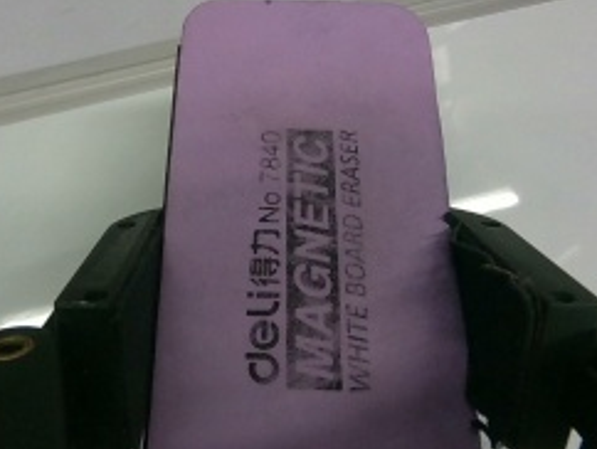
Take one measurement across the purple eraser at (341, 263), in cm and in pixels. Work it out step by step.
Actual size ≈ 4.5 cm
Edge pixels: (164, 263), (450, 263)
Size in pixels = 450 - 164 = 286 px
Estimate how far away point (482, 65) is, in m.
0.172
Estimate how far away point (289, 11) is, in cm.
10.3
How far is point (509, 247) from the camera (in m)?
0.079
